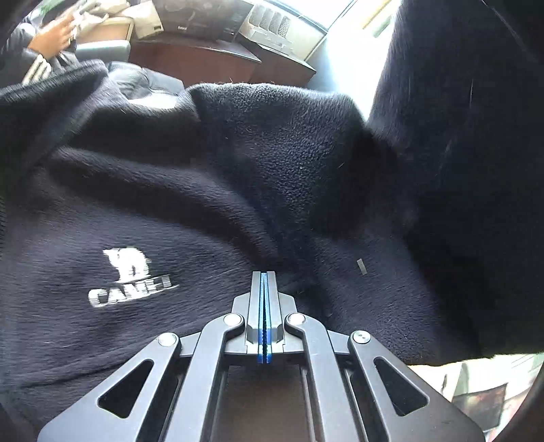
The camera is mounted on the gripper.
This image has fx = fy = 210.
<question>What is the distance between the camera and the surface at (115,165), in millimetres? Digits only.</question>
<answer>88</answer>
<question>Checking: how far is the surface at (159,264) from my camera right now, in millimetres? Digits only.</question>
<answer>91</answer>
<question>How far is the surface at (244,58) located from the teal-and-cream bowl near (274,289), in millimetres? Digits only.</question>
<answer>teal-and-cream bowl not found</answer>
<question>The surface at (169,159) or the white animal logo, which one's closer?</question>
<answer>white animal logo</answer>
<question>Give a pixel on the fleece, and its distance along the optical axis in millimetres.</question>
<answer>(238,190), 122 millimetres</answer>
